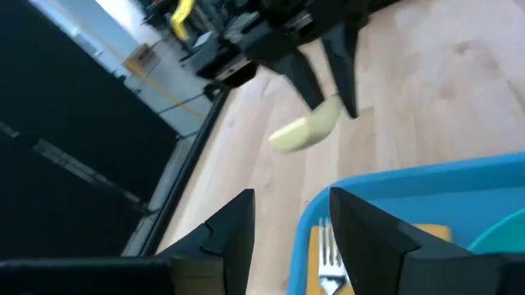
the fork at [332, 270] distance from viewpoint (centimeters) = 24
L/R offset from the gripper to the fork at [332, 270] (centimeters) = 5 right
Up/down (gripper camera) from the gripper's centerline to the fork at [332, 270] = down
